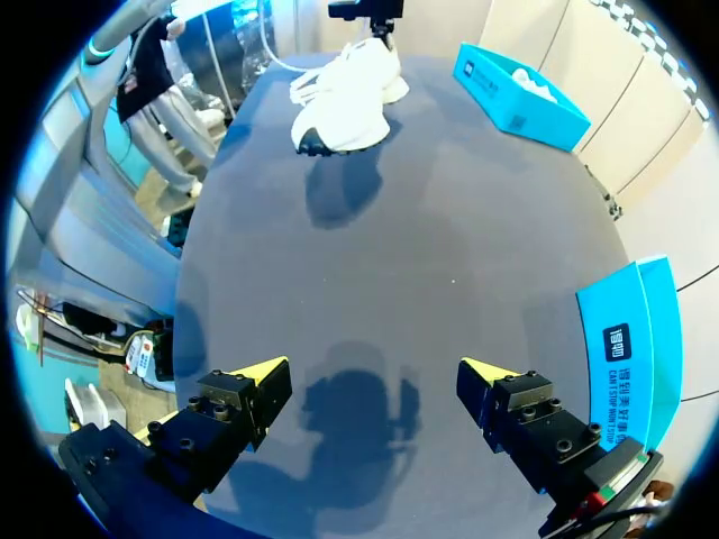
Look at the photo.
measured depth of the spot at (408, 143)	38 centimetres
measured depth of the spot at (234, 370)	24 centimetres
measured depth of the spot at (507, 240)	32 centimetres
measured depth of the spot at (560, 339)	27 centimetres
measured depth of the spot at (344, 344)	26 centimetres
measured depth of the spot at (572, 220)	36 centimetres
